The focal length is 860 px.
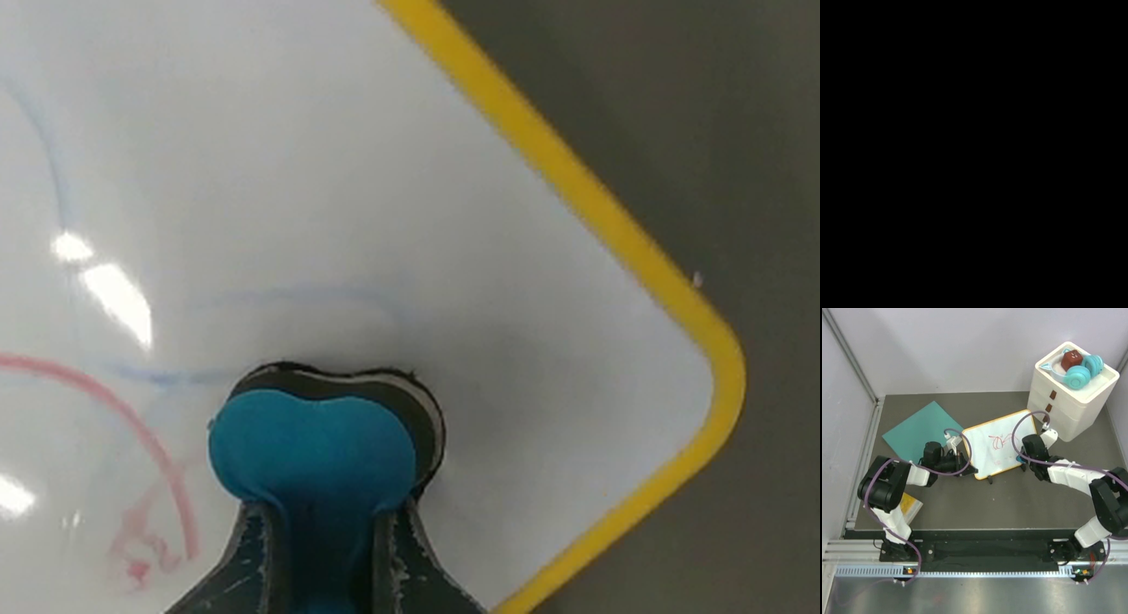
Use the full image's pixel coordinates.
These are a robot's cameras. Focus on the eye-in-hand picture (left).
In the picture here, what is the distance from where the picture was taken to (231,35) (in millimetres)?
149

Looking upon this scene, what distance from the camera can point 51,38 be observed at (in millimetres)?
145

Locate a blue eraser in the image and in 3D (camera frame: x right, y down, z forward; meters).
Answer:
[316, 453], at (-0.015, 0.023, 0.130)

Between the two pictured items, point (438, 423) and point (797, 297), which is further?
point (797, 297)

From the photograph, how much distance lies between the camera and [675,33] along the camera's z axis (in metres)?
0.207

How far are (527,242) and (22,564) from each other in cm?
11.6

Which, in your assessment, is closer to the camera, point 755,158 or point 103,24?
point 103,24

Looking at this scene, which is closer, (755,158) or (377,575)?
(377,575)

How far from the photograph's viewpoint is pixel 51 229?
151 millimetres

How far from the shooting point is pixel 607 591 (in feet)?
0.636

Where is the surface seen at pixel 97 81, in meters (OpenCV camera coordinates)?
(-0.054, -0.038, 0.147)

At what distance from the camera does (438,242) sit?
0.157m

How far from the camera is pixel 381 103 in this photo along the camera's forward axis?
0.153 metres

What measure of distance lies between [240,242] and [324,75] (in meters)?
0.033

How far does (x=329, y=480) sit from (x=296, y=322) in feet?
0.122

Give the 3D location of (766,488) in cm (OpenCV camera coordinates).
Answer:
(7.8, 4.0, 18.7)

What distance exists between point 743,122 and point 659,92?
2.0 cm

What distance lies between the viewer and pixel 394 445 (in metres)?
0.130
